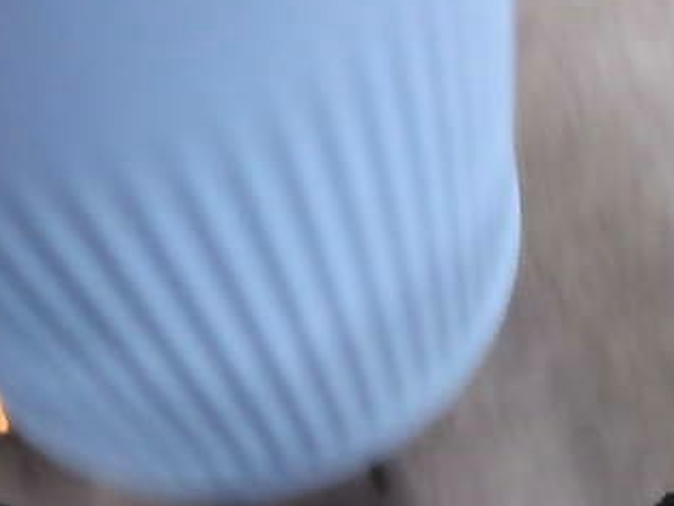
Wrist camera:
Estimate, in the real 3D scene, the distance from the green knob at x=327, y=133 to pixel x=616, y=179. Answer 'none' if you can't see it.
none

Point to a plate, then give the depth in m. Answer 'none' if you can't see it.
none

